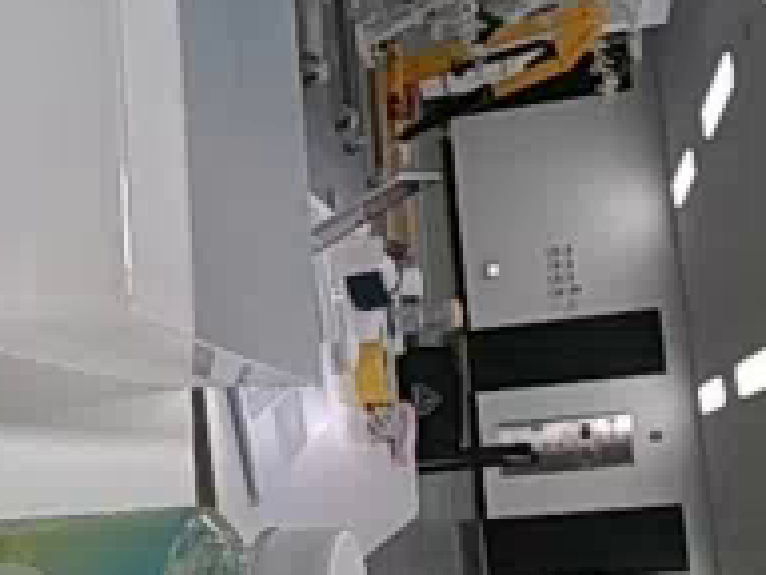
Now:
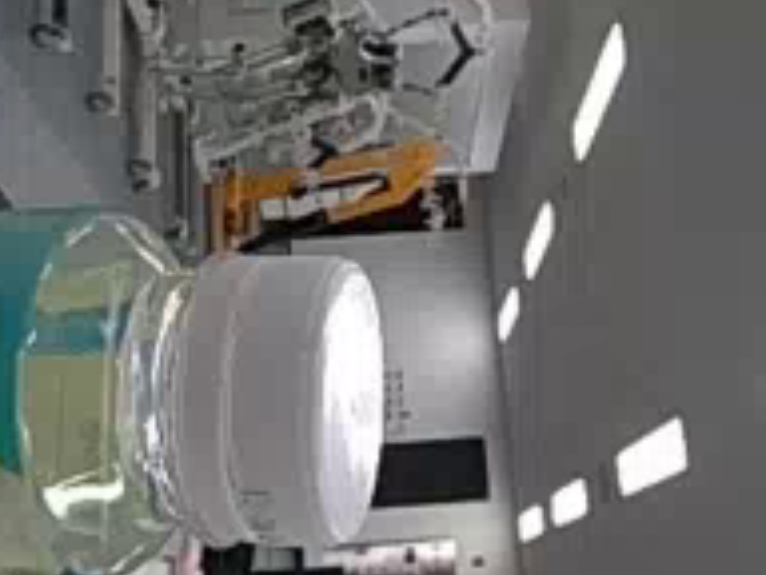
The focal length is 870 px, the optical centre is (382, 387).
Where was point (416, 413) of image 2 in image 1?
[589, 286]
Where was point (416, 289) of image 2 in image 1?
[582, 161]
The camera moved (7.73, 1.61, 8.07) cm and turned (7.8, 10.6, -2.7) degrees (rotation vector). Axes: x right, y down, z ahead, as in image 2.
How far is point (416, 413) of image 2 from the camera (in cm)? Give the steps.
In image 1: (589, 286)
Lens distortion: small
Corrected for the turn = (589, 286) rotated by (-7.8, -10.6, 2.7) degrees = (425, 412)
Shift in x = 425 − 416 = 9 px, too small to triangulate
Depth ≈ 745.0 cm
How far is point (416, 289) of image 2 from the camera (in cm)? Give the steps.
In image 1: (582, 161)
Lens distortion: small
Corrected for the turn = (582, 161) rotated by (-7.8, -10.6, 2.7) degrees = (422, 294)
Shift in x = 422 − 416 = 6 px, too small to triangulate
Depth ≈ 761.1 cm
